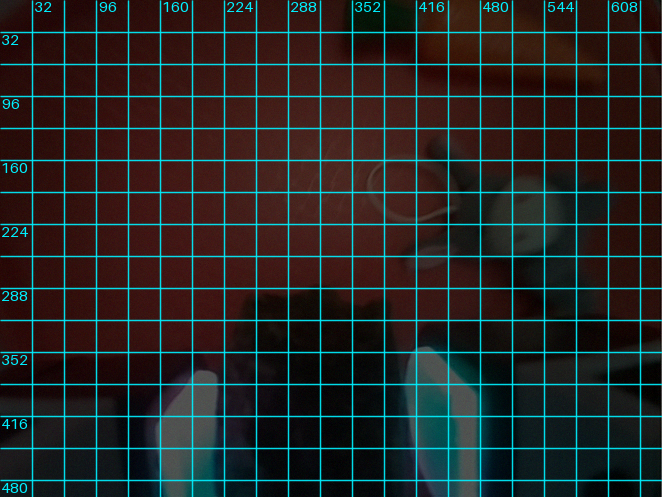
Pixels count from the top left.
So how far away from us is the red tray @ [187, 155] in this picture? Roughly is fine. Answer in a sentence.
It's roughly 163 mm from the lens.

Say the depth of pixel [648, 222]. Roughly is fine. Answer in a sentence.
The depth is 159 mm.

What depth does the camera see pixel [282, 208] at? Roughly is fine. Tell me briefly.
About 164 mm from the camera.

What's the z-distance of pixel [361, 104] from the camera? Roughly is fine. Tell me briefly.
Maybe 159 mm.

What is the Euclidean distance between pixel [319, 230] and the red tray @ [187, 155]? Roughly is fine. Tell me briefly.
Close to 73 mm.

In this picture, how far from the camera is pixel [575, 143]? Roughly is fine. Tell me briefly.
About 158 mm.

